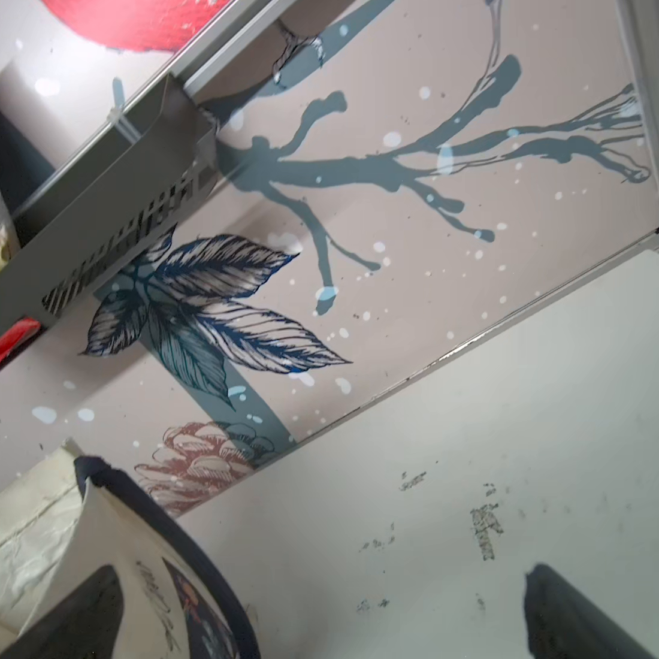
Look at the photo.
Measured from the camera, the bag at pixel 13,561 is 32 cm away.
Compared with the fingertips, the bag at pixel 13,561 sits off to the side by 25 cm left.
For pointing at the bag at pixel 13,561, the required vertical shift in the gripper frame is down.
